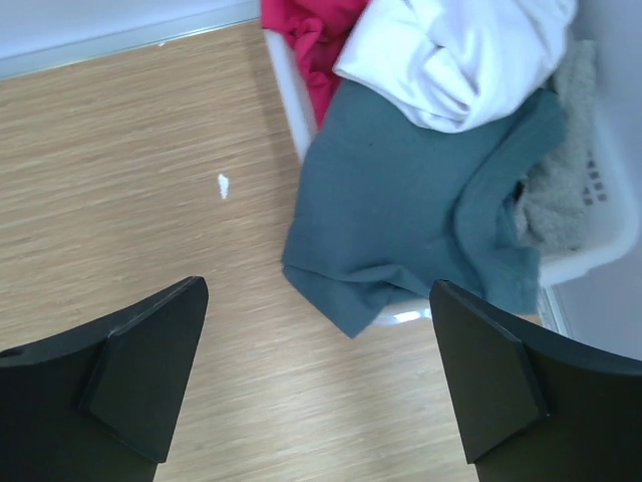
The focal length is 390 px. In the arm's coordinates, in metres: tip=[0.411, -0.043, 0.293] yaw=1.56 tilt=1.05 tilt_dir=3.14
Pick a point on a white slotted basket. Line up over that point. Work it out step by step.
White slotted basket: pixel (609, 196)
Spot straight below the gripper: (321, 300)
Error right in the image ≈ 0.253 m
Error up in the image ≈ 0.093 m
Image right, in the arm's axes = (cos(yaw), sin(yaw)) = (cos(1.56), sin(1.56)) = (0.011, 1.000)
Image up, in the arm's axes = (-sin(yaw), cos(yaw)) = (-1.000, 0.011)
Move = error right · image right + error up · image up = 0.253 · (0.011, 1.000) + 0.093 · (-1.000, 0.011) = (-0.090, 0.254) m
New position = tip + move = (0.411, -0.043) + (-0.090, 0.254) = (0.321, 0.211) m
Length of the move = √((-0.090)² + 0.254²) = 0.269 m
Lined up before the move (within 0.02 m)? 0.269 ≥ 0.02, so no
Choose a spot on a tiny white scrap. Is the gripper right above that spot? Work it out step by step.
Tiny white scrap: pixel (224, 183)
Spot straight below the gripper: (321, 300)
Error right in the image ≈ -0.110 m
Error up in the image ≈ 0.133 m
Image right, in the arm's axes = (cos(yaw), sin(yaw)) = (cos(1.56), sin(1.56)) = (0.011, 1.000)
Image up, in the arm's axes = (-sin(yaw), cos(yaw)) = (-1.000, 0.011)
Move = error right · image right + error up · image up = -0.110 · (0.011, 1.000) + 0.133 · (-1.000, 0.011) = (-0.134, -0.109) m
New position = tip + move = (0.411, -0.043) + (-0.134, -0.109) = (0.277, -0.152) m
Length of the move = √((-0.134)² + (-0.109)²) = 0.173 m
Lined up (within 0.02 m)? 0.173 ≥ 0.02, so no
